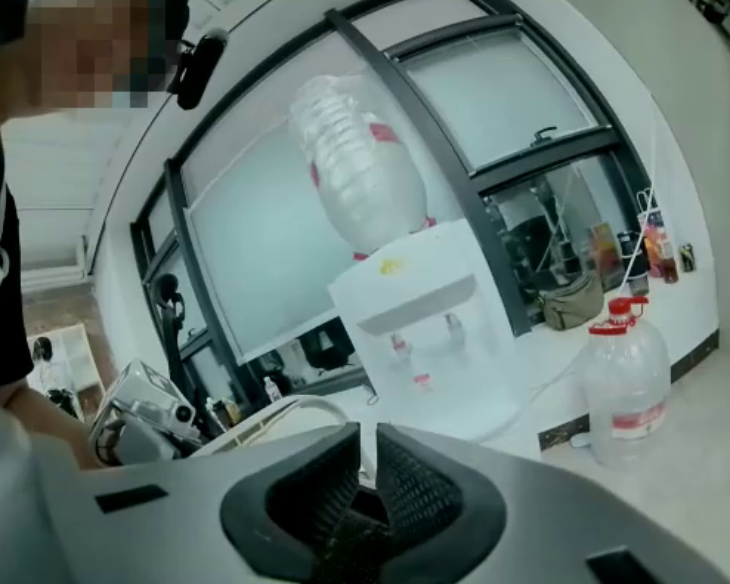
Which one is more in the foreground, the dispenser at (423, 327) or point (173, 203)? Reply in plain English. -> Out of the dispenser at (423, 327) and point (173, 203), closest to the camera is the dispenser at (423, 327).
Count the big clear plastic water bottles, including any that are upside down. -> Two
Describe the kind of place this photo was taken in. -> An indoor room with dark-framed windows
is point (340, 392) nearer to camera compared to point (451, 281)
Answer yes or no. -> no
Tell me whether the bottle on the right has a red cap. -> Yes, it does
